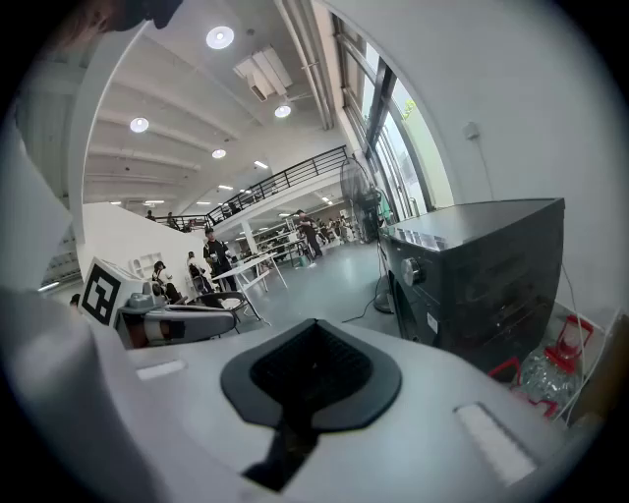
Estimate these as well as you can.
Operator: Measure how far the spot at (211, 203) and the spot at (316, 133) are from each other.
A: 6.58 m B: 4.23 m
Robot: B
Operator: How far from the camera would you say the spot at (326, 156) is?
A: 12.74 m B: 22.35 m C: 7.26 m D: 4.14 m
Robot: D
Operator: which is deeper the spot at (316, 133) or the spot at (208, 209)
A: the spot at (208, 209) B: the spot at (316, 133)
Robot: A
